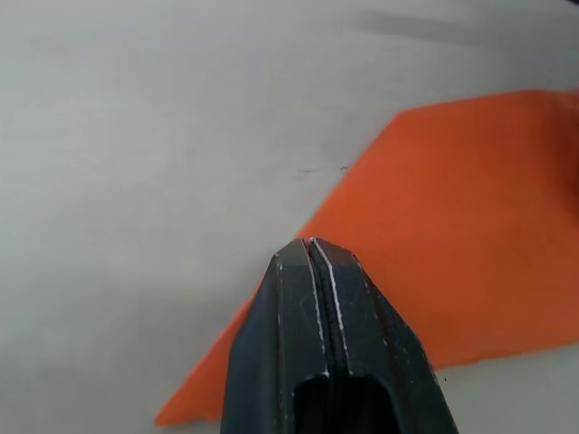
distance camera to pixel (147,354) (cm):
9
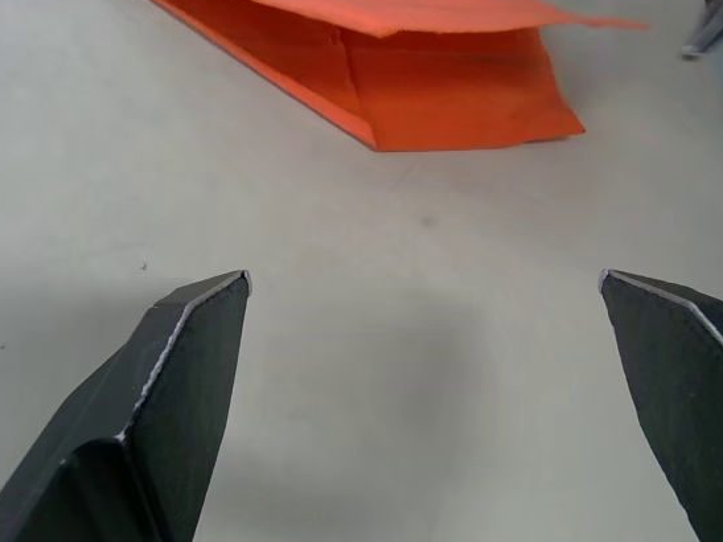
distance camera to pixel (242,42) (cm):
15
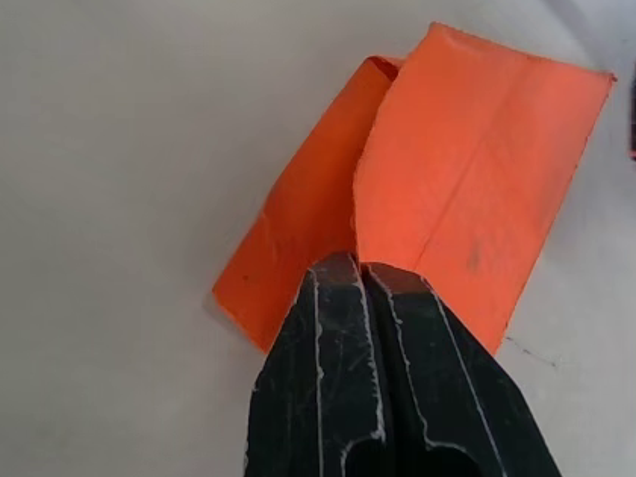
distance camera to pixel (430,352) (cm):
7
